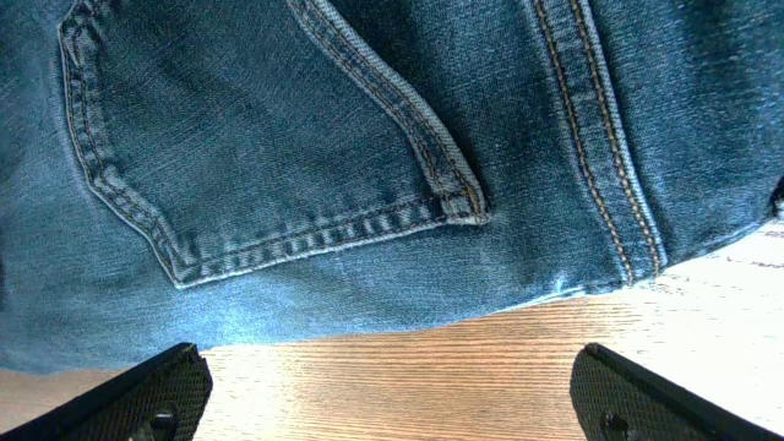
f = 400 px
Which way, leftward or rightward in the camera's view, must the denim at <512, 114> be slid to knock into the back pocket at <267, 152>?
leftward
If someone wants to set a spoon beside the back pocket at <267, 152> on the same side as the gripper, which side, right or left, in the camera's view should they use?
right
